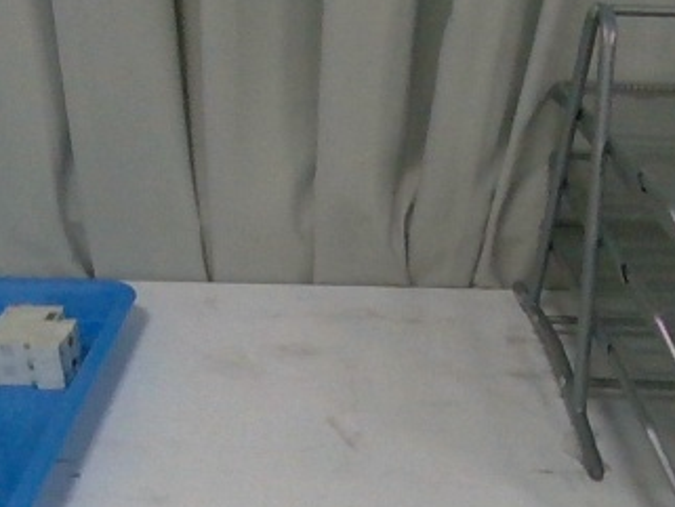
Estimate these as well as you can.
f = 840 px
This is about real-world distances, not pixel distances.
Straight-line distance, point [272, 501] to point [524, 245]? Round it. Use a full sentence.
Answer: The actual distance between point [272, 501] and point [524, 245] is close to 35 cm.
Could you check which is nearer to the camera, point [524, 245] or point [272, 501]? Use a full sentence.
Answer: Looking at point [524, 245] and point [272, 501], the camera sits closer to point [272, 501].
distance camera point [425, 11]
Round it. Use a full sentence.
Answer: The camera is separated from point [425, 11] by 65 cm.
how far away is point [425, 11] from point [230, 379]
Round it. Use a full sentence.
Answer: The real-world distance between point [230, 379] and point [425, 11] is approximately 31 cm.
